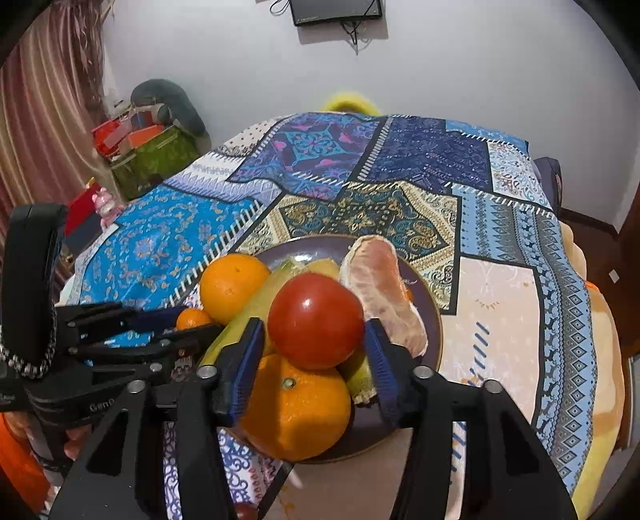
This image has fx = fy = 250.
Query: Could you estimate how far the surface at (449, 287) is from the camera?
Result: 7.9 in
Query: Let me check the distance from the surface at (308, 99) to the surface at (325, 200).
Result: 41.1 in
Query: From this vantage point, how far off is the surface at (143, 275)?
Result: 9.8 in
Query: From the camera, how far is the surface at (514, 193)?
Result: 10.3 in
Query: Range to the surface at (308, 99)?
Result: 41.3 in
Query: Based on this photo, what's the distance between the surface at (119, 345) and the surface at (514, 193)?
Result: 21.6 in
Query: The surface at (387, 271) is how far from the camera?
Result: 6.3 in
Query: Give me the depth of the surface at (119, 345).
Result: 7.9 in
